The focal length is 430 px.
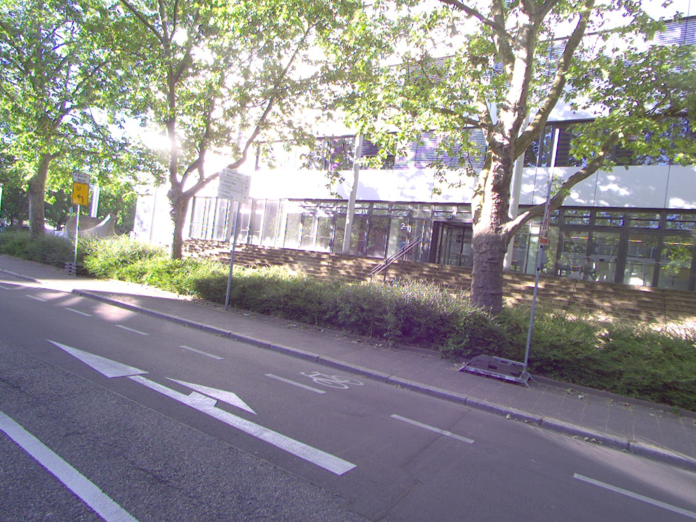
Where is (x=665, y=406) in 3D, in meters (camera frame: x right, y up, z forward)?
(4.80, -2.12, 6.36)

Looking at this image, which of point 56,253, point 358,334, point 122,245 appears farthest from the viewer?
point 56,253

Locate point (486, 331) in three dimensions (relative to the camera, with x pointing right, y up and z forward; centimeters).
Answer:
(261, -128, 798)

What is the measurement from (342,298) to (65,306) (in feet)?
19.9

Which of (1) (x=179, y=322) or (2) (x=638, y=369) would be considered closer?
(2) (x=638, y=369)

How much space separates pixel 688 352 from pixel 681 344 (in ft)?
0.89

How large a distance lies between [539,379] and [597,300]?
767cm

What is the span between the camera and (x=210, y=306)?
1189 cm

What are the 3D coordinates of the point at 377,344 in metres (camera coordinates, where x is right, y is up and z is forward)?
(0.64, -1.70, 9.02)

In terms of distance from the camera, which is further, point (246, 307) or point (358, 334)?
point (246, 307)

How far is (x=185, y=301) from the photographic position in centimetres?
1234

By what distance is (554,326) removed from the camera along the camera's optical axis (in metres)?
8.20

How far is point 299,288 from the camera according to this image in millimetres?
11060

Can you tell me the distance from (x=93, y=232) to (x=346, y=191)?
42.9 feet

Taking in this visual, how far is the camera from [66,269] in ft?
55.0

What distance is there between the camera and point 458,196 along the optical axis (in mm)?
21715

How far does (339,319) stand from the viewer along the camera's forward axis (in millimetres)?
9581

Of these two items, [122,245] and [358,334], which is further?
[122,245]

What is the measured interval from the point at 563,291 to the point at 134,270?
1413cm

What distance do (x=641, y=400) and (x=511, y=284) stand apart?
8730 mm

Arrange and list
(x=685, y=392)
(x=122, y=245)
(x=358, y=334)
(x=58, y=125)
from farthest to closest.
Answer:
(x=58, y=125)
(x=122, y=245)
(x=358, y=334)
(x=685, y=392)

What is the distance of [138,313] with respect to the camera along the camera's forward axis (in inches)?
402

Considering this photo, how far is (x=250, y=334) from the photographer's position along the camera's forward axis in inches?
345
